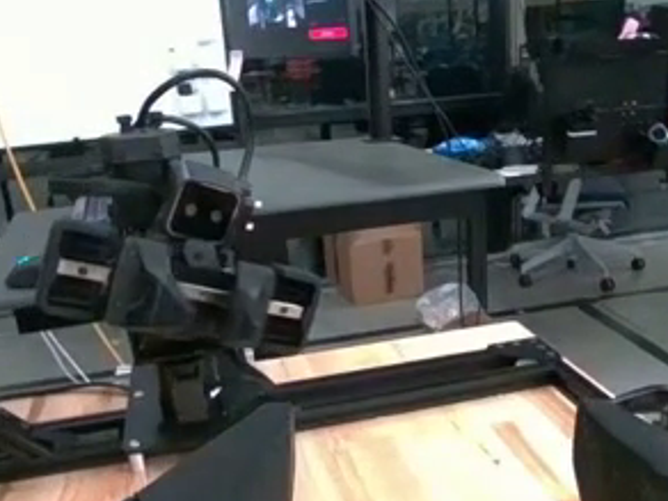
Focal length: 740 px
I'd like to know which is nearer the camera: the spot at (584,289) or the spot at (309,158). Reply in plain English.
Of the spot at (309,158) and the spot at (584,289), the one nearer the lens is the spot at (309,158).
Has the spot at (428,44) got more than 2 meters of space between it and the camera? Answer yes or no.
Yes.
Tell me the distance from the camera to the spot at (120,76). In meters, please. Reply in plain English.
The spot at (120,76) sits 2.90 meters from the camera.
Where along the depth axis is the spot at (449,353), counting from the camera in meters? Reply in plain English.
Relative to the camera, the spot at (449,353) sits at a depth of 0.82 meters.
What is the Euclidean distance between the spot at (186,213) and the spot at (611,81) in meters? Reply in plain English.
A straight line from the spot at (186,213) to the spot at (611,81) would be 2.09 meters long.
